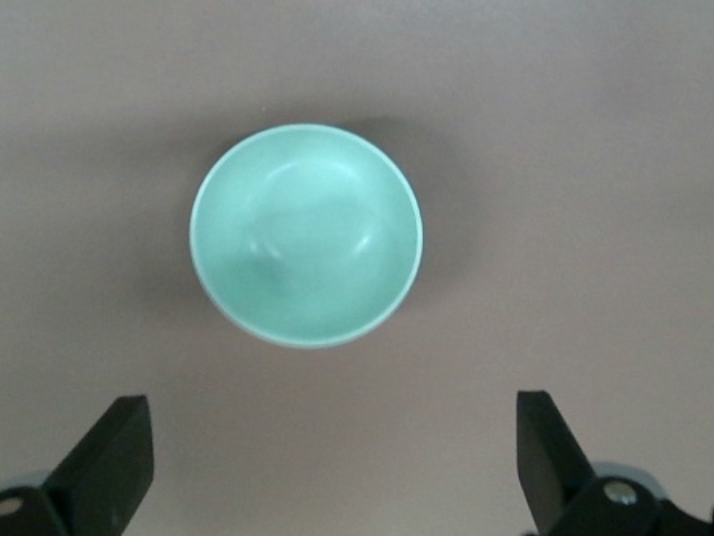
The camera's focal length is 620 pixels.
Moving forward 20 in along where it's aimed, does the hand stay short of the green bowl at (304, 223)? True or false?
False
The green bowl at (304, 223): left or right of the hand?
left
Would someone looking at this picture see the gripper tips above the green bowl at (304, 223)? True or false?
False
